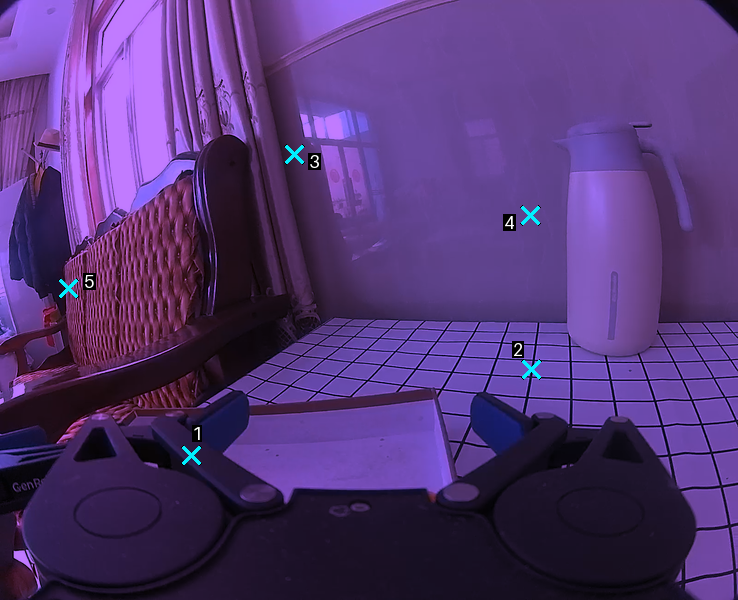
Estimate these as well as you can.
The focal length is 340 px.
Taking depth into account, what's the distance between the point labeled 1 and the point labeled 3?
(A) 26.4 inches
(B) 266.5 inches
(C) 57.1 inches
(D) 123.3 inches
A
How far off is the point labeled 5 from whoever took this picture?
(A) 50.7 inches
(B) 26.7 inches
A
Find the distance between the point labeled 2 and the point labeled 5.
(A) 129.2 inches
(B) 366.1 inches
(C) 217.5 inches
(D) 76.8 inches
D
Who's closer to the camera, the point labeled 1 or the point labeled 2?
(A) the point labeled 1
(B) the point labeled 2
A
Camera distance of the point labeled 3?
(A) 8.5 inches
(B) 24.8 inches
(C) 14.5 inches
B
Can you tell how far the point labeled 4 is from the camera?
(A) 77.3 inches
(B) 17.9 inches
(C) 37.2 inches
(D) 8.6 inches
B
